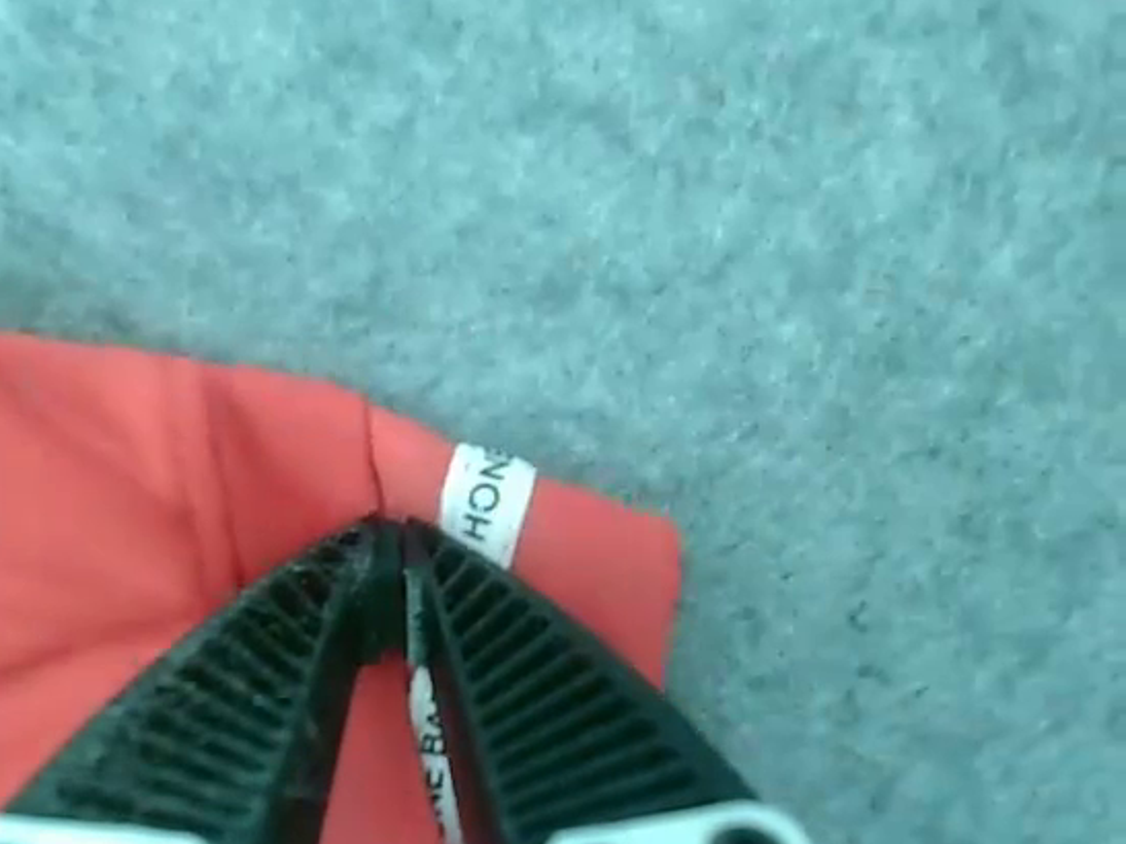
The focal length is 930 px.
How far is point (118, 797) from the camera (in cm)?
8.2
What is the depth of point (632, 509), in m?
0.122
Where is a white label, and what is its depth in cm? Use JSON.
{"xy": [486, 503], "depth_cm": 12.2}
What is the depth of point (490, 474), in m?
0.121
